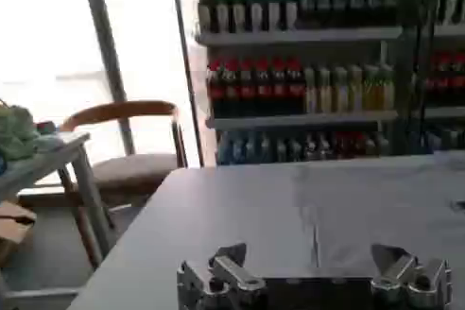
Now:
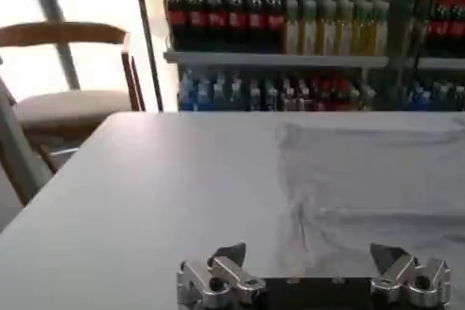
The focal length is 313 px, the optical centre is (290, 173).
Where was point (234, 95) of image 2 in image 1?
[264, 151]
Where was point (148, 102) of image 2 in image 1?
[191, 161]
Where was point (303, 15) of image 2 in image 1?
[319, 82]
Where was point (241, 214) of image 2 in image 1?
[264, 231]
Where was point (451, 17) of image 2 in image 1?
[451, 73]
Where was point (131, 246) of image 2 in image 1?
[192, 251]
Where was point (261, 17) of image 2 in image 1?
[284, 86]
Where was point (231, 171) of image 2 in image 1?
[257, 205]
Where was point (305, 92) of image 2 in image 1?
[326, 145]
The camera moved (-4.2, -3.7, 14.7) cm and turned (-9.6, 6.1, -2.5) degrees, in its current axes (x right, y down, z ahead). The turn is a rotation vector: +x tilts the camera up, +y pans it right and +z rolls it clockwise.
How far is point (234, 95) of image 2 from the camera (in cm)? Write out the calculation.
In image 1: (264, 151)
Lens distortion: small
With the camera's turn undone = (264, 151) rotated by (9.6, -6.1, 2.5) degrees = (231, 94)
Parallax in x = 231 - 234 = -3 px, too small to triangulate
Depth ≈ 127.3 cm
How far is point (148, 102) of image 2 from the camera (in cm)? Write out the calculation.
In image 1: (191, 161)
Lens distortion: small
With the camera's turn undone = (191, 161) rotated by (9.6, -6.1, 2.5) degrees = (152, 101)
Parallax in x = 152 - 148 = 4 px, too small to triangulate
Depth ≈ 180.0 cm
